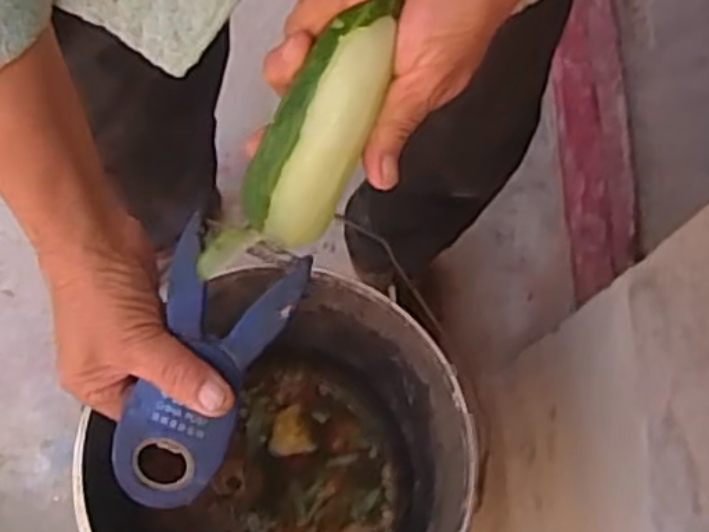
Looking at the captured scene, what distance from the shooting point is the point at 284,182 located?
0.397m

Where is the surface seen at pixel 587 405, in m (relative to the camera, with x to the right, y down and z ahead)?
(0.192, 0.119, 0.773)

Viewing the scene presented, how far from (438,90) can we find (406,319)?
319 millimetres

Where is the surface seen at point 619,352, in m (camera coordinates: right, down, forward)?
(0.197, 0.068, 0.703)

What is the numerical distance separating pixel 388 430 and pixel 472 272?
26.8cm

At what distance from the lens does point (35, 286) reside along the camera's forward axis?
1063 millimetres

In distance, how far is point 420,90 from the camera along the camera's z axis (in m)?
0.388

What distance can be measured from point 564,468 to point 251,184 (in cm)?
53.9

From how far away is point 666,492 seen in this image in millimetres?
627

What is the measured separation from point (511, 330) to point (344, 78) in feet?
2.341

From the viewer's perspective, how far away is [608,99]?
1.128 m

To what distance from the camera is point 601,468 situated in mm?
740

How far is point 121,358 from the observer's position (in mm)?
404

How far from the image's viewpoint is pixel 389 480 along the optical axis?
945 millimetres

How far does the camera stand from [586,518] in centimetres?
77.4

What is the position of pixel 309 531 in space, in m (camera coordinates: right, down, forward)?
(-0.050, 0.279, 0.915)
